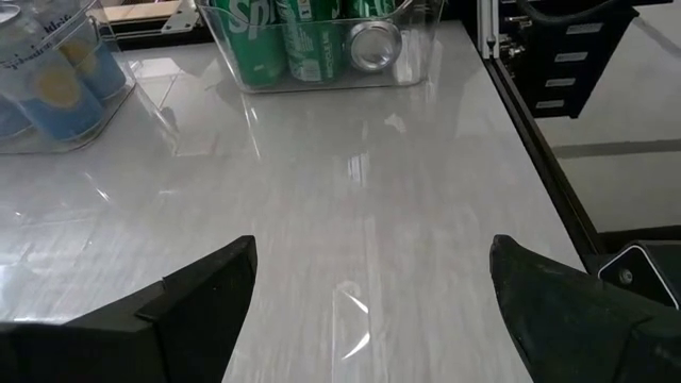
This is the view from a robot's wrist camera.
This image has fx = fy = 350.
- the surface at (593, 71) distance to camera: 53cm
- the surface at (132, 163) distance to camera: 36cm
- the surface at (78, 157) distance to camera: 37cm
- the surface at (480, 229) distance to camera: 27cm
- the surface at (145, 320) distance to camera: 6cm
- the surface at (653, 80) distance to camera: 169cm
